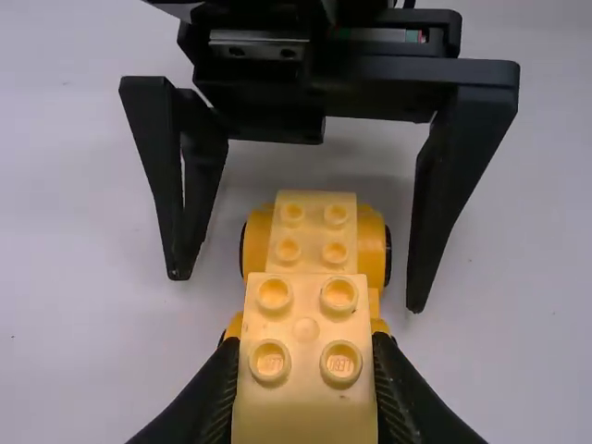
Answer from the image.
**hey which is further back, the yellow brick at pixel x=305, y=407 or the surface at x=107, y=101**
The surface at x=107, y=101

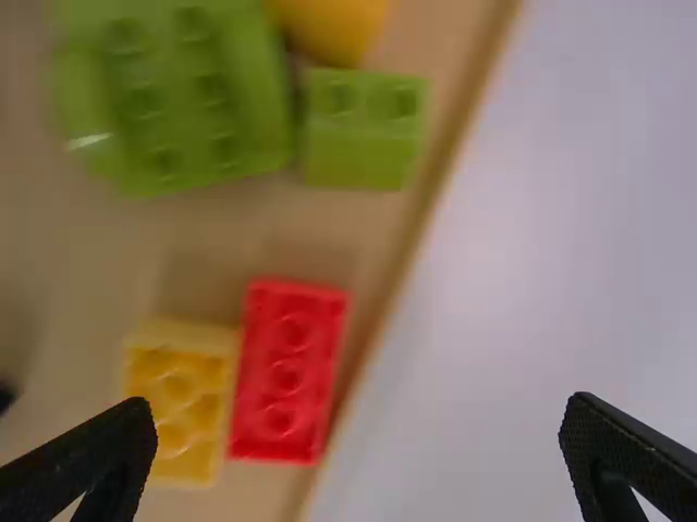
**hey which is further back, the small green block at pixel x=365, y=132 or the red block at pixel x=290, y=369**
The red block

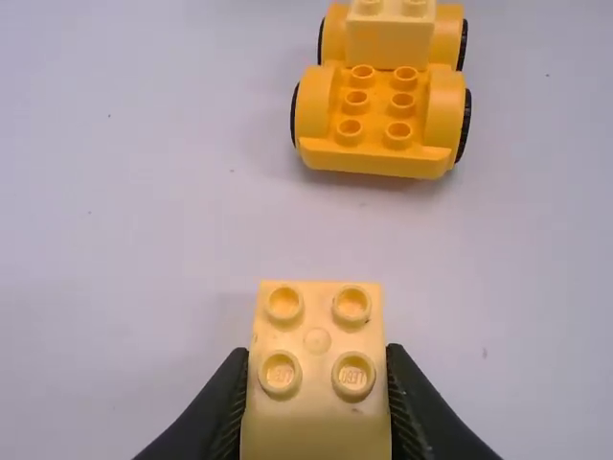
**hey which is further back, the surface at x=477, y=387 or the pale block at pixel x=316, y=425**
The surface at x=477, y=387

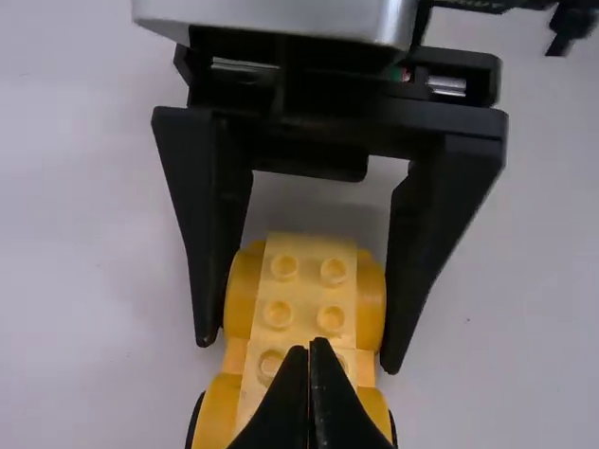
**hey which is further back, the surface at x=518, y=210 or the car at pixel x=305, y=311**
The surface at x=518, y=210

